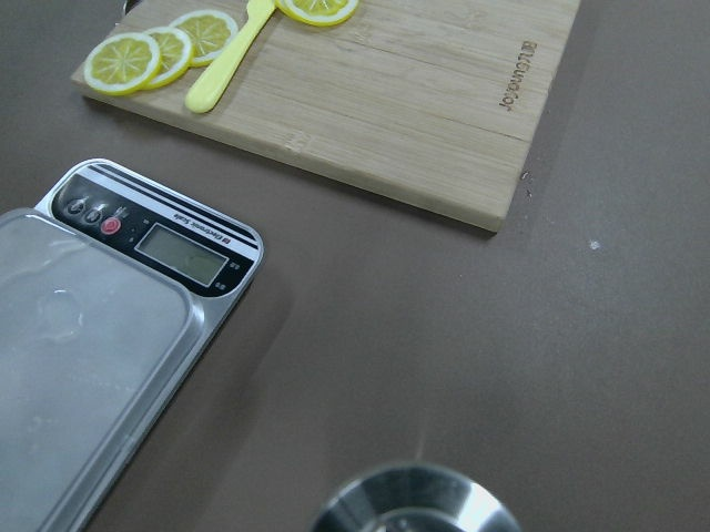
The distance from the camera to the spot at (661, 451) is 0.262 m.
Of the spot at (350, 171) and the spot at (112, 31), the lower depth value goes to the spot at (350, 171).
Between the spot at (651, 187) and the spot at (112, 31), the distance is 0.408 m.
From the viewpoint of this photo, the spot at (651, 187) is 0.333 m away.
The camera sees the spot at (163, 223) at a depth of 0.311 m.
